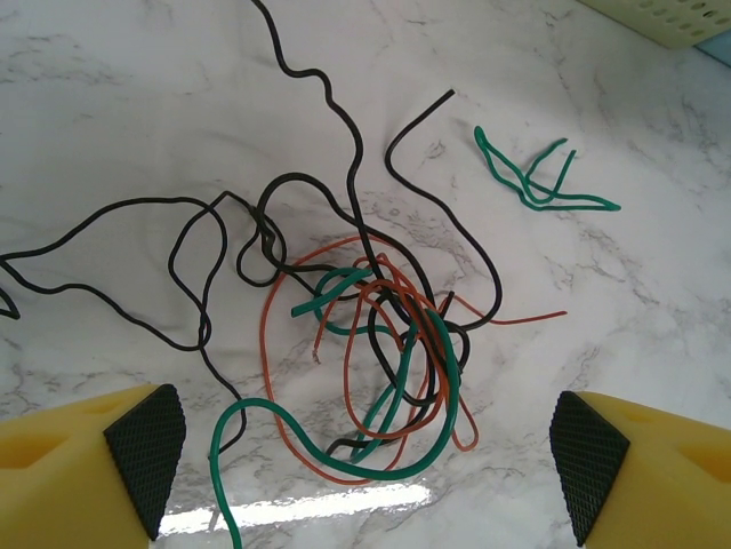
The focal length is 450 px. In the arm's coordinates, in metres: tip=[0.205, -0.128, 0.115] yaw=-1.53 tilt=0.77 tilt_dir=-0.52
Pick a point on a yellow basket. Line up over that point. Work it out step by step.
Yellow basket: pixel (679, 23)
Where the gripper would land: (256, 369)
Offset right in the image ≈ 0.275 m
Offset up in the image ≈ 0.232 m
Image right, in the arm's axes = (cos(yaw), sin(yaw)) = (cos(-1.53), sin(-1.53)) = (0.041, -0.999)
Image up, in the arm's axes = (-sin(yaw), cos(yaw)) = (0.999, 0.041)
Move = offset right × image right + offset up × image up = 0.275 × (0.041, -0.999) + 0.232 × (0.999, 0.041) = (0.243, -0.265) m
New position = tip + move = (0.205, -0.128) + (0.243, -0.265) = (0.448, -0.393) m
Length of the move = √(0.243² + (-0.265)²) = 0.360 m
Lined up before moving (within 0.02 m)? 0.360 ≥ 0.02, so no
